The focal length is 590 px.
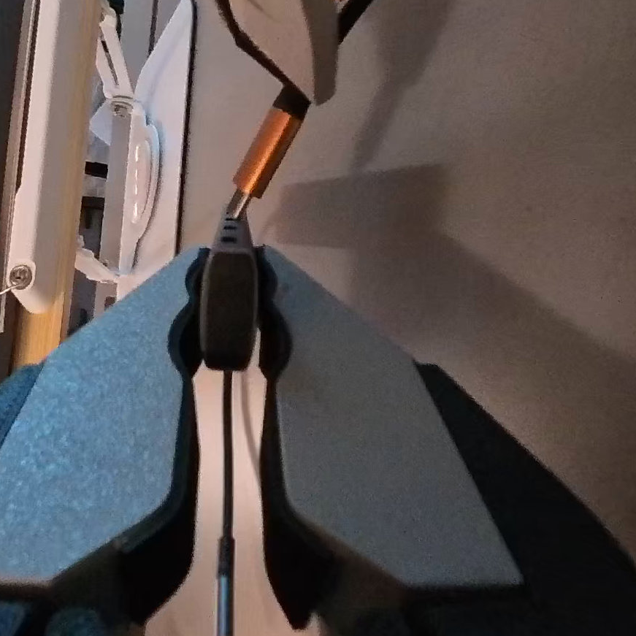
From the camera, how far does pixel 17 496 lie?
0.069m

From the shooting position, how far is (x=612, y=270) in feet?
0.385

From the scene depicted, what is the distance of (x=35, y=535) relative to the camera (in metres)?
0.065

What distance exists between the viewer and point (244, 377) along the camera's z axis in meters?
0.256

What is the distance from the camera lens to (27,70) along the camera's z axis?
283mm

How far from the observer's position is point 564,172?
127mm

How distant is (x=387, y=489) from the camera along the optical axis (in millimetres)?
77

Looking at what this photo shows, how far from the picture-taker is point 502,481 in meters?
0.080
